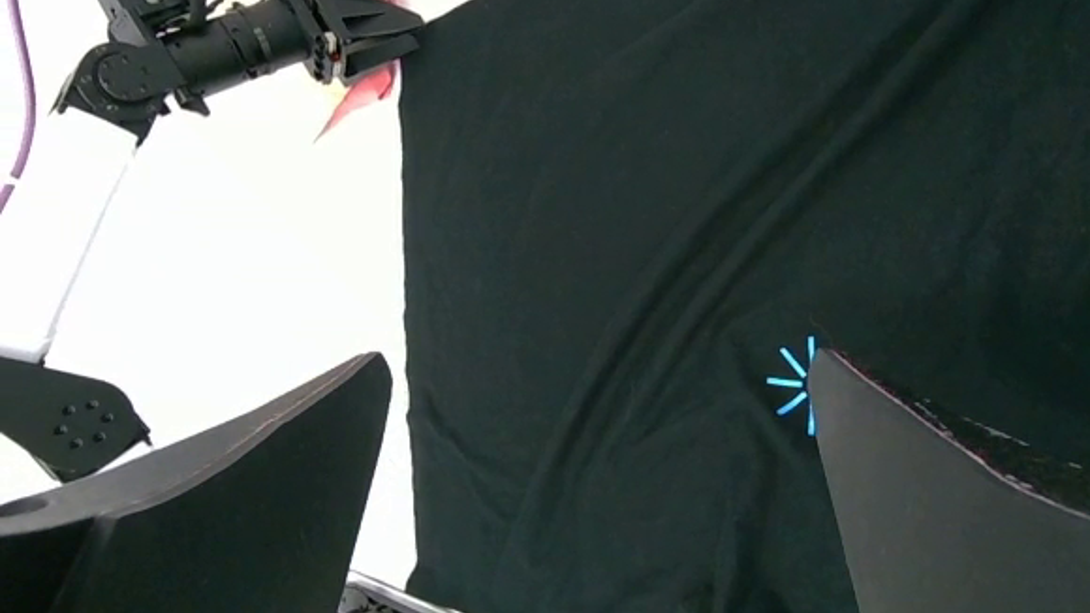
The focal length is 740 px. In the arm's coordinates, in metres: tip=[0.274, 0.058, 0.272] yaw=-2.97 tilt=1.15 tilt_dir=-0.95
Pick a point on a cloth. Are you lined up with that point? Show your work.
Cloth: pixel (854, 100)
Going straight down, the gripper lands at: (1003, 350)
Offset right in the picture ≈ -0.067 m
Offset up in the picture ≈ 0.133 m
Picture right, in the arm's axes = (cos(yaw), sin(yaw)) = (cos(-2.97), sin(-2.97)) = (-0.985, -0.171)
Picture up, in the arm's axes = (-sin(yaw), cos(yaw)) = (0.171, -0.985)
Move = offset right · picture right + offset up · picture up = -0.067 · (-0.985, -0.171) + 0.133 · (0.171, -0.985) = (0.089, -0.120) m
New position = tip + move = (0.274, 0.058) + (0.089, -0.120) = (0.363, -0.062) m
Length of the move = √(0.089² + (-0.120)²) = 0.149 m
Lined up (within 0.02 m)? 0.149 ≥ 0.02, so no
